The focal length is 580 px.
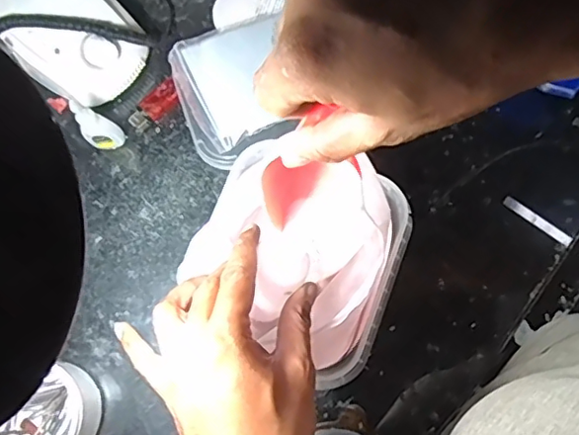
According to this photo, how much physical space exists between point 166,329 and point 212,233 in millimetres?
95

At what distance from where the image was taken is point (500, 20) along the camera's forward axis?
175 mm

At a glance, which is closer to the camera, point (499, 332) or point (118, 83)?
point (499, 332)

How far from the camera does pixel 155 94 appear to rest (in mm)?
586

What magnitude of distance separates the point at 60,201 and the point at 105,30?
0.397m

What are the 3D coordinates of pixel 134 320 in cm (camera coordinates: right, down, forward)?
(-14.3, 9.6, 54.2)

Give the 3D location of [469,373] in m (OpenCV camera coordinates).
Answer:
(0.163, 0.141, 0.512)

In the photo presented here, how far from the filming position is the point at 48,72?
0.557 m

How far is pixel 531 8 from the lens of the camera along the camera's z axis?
0.578 feet

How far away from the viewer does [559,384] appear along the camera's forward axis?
0.972ft

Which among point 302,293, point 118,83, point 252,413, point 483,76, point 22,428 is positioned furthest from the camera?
point 118,83

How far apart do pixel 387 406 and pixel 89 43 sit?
0.428 meters

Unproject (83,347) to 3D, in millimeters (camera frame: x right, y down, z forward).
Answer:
(-188, 119, 535)

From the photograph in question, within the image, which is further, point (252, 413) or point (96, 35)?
point (96, 35)

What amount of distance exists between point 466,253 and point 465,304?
49 millimetres

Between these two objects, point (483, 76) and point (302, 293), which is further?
point (302, 293)

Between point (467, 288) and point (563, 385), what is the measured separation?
0.243 metres

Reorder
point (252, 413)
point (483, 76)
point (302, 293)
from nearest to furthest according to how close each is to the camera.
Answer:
point (483, 76) → point (252, 413) → point (302, 293)

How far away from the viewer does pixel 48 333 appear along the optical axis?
195mm

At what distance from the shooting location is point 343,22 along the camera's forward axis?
18.4 cm

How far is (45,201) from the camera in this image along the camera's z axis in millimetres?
190

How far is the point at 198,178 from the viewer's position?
575 mm

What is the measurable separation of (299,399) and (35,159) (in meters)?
0.184
